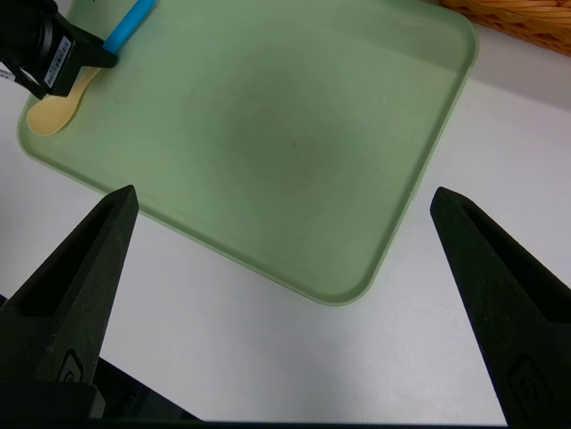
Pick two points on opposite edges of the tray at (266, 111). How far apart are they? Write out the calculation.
Physical size ≈ 30.5 cm
Edge pixels: (132, 38), (421, 173)
Apparent size = sqrt((421 - 132)^2 + (173 - 38)^2) = 319 px
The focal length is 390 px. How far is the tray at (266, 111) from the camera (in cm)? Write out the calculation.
Distance = focal length * physical size / apparent size = 390 * 30.5 / 319 = 37.3 cm
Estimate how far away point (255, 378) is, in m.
0.335
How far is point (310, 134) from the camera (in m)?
0.343
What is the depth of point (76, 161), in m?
0.388
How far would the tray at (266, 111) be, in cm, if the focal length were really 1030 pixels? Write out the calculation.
Distance = focal length * physical size / apparent size = 1030 * 30.5 / 319 = 98.5 cm
